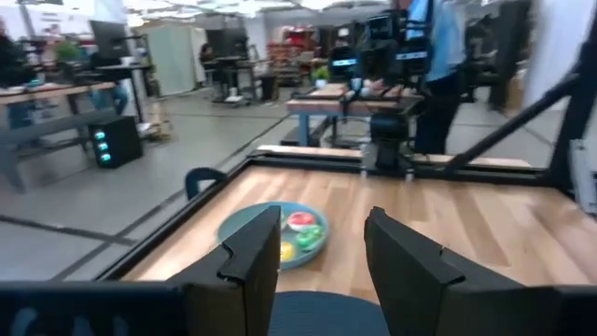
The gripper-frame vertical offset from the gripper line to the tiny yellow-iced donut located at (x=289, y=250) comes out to two hundred twenty millimetres down.
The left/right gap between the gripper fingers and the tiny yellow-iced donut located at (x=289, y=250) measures twenty-eight millimetres to the left.
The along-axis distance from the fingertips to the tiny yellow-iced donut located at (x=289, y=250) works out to three hundred millimetres.
